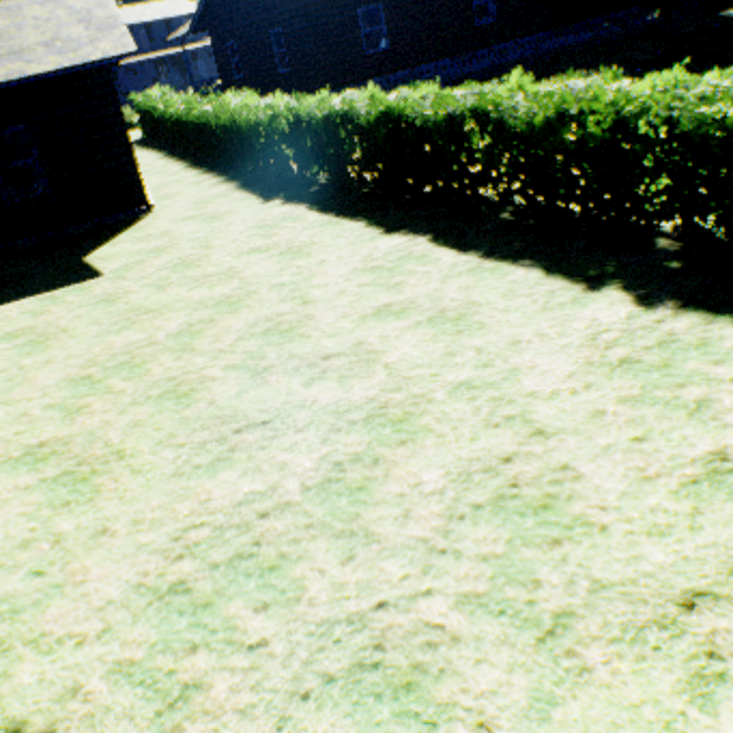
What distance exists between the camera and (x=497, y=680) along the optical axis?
12.1ft

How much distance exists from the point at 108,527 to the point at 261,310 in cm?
398

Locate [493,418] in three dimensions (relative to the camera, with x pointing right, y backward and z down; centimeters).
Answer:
(96, -567, 36)

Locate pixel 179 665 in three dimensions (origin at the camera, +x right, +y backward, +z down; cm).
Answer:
(-108, -402, 165)

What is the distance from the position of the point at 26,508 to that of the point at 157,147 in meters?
26.0

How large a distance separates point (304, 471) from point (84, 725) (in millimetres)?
2236

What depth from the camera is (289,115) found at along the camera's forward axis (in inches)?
595

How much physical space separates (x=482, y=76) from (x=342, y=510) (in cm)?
2534

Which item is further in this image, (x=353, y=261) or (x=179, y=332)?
(x=353, y=261)

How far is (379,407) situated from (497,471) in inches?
52.8

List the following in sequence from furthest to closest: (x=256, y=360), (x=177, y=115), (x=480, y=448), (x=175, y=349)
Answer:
(x=177, y=115), (x=175, y=349), (x=256, y=360), (x=480, y=448)

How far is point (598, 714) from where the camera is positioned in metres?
3.48

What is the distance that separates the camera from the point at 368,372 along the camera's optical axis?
6.68m

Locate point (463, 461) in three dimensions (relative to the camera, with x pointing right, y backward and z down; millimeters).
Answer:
(662, -5252, 647)

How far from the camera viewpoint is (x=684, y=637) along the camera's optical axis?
3763 mm

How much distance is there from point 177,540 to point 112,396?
9.05 feet

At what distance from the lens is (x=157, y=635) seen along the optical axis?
423cm

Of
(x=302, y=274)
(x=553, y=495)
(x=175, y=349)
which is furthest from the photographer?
(x=302, y=274)

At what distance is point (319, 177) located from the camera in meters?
15.5

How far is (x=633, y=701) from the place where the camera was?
351 cm

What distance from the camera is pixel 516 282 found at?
7.97 meters

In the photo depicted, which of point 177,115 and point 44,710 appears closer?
point 44,710
